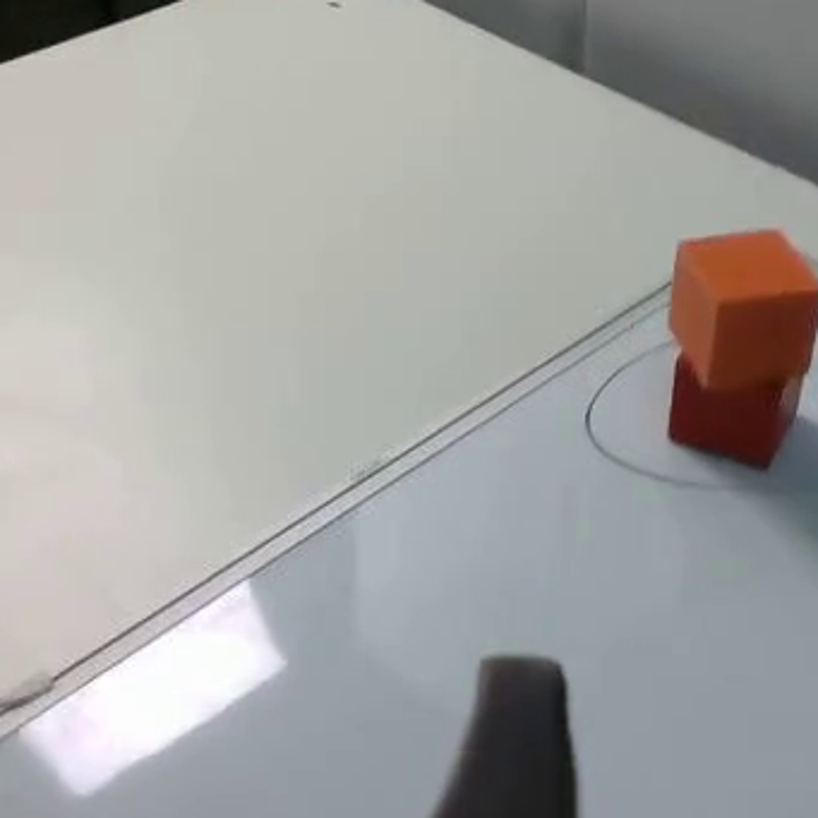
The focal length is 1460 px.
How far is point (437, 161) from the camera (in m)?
0.911
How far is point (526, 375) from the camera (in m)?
0.743
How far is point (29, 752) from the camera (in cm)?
56.0
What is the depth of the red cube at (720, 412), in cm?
67.5
